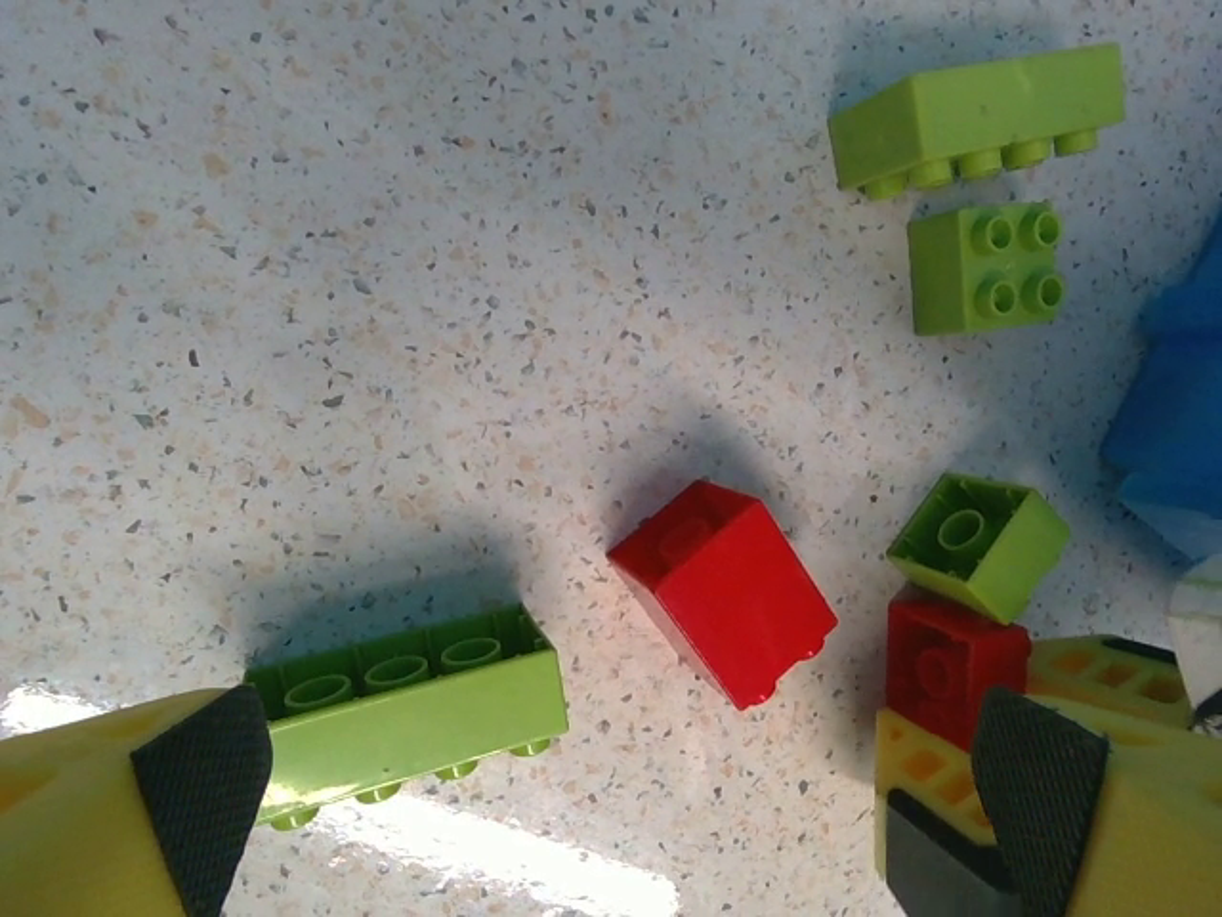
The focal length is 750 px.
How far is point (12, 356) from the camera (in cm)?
14.2
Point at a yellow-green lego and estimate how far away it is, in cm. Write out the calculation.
Position in the image: (986, 276)
Edges: (911, 274), (1052, 263)
Size in pixels = sqrt((1052 - 911)**2 + (274 - 263)**2) = 141 px
Actual size ~ 3.6 cm
Depth = focal length * actual size / size in pixels = 750 * 3.6 / 141 = 19.1 cm
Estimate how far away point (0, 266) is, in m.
0.14
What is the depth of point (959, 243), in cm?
18.8
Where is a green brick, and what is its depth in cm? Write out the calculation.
Position in the image: (965, 123)
Edges: (834, 149), (1124, 89)
Size in pixels = sqrt((1124 - 834)**2 + (149 - 89)**2) = 296 px
Actual size ~ 7.1 cm
Depth = focal length * actual size / size in pixels = 750 * 7.1 / 296 = 18.0 cm
